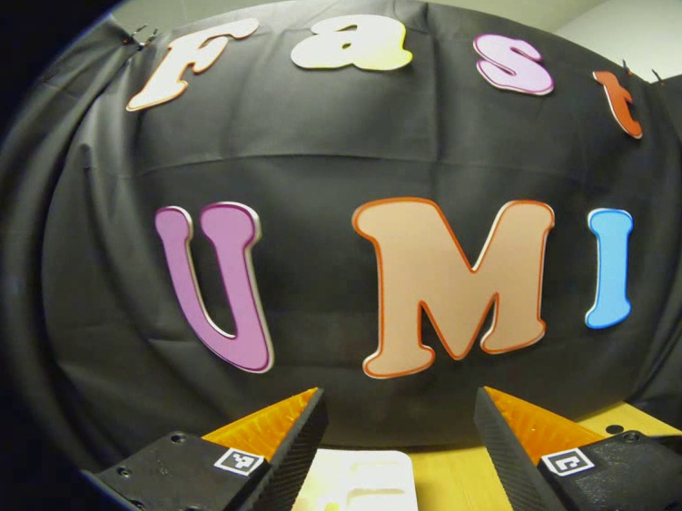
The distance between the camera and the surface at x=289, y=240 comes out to 44.4 centimeters.
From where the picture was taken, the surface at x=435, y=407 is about 44.5 centimeters away.
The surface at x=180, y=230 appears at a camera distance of 46.9 centimeters.
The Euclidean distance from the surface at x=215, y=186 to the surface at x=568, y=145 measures 65.8 centimeters.
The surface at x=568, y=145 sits 39.5 centimeters from the camera.
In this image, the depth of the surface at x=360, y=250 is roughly 43.1 centimeters.
